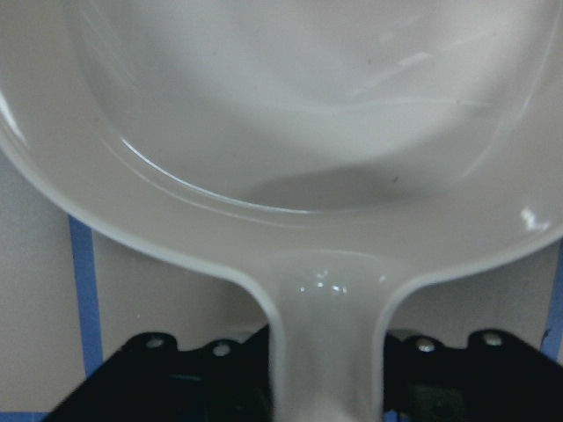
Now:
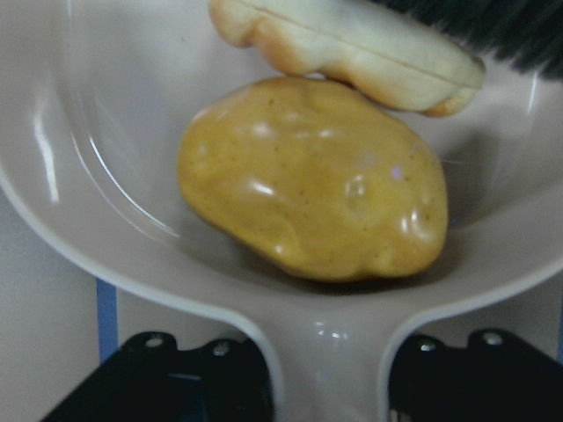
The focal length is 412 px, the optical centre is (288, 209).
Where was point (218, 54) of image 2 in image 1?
out of view
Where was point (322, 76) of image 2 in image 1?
out of view
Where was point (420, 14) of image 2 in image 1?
out of view
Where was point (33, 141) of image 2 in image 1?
out of view
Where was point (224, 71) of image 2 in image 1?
out of view
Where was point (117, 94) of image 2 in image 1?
out of view
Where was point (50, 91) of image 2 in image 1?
out of view
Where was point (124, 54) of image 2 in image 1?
out of view
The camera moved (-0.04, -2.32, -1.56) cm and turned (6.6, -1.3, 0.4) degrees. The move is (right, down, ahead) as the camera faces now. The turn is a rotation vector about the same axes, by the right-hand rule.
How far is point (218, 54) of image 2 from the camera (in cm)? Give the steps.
Same point in image 1: out of view, so can't triangulate
Depth by eye: about 17.5 cm
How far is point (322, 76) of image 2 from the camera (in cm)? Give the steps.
Same point in image 1: out of view, so can't triangulate
Depth by eye: about 13.3 cm
